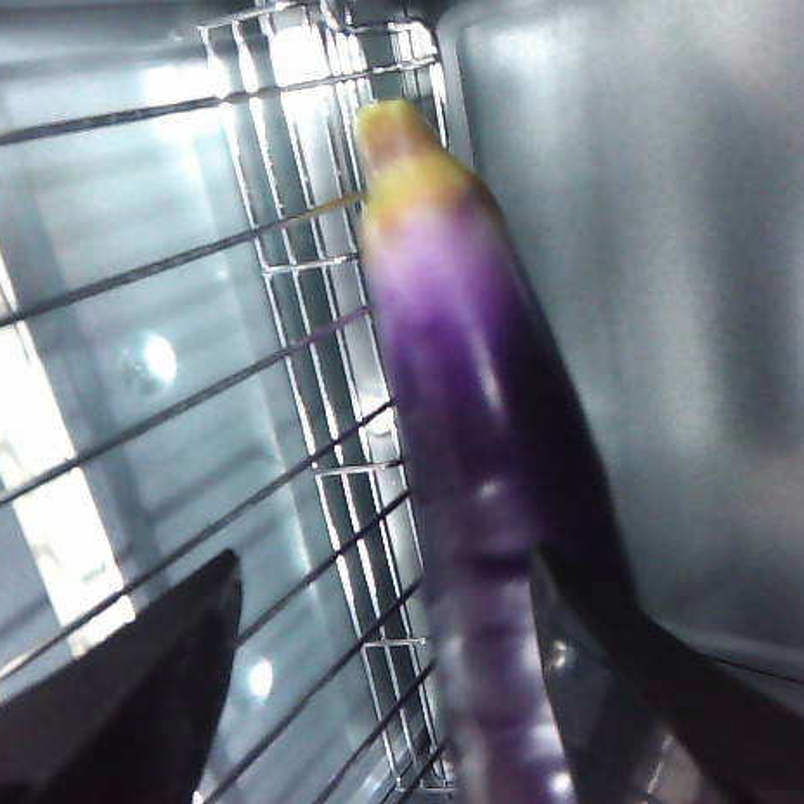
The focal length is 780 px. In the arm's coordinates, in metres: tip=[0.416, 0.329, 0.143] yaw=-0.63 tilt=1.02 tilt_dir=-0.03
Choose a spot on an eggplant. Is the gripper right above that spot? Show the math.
Eggplant: at (466, 406)
Going straight down, the gripper lands at: (11, 540)
Offset right in the picture ≈ 0.011 m
Offset up in the picture ≈ 0.027 m
Picture right, in the arm's axes = (cos(yaw), sin(yaw)) = (cos(-0.63), sin(-0.63)) = (0.808, -0.589)
Picture up, in the arm's axes = (-sin(yaw), cos(yaw)) = (0.589, 0.808)
Move = offset right × picture right + offset up × picture up = 0.011 × (0.808, -0.589) + 0.027 × (0.589, 0.808) = (0.025, 0.015) m
Goal = tip + move = (0.416, 0.329) + (0.025, 0.015) = (0.441, 0.344) m
Distance to move = √(0.025² + 0.015²) = 0.029 m
Lined up (within 0.02 m)? 0.029 ≥ 0.02, so no
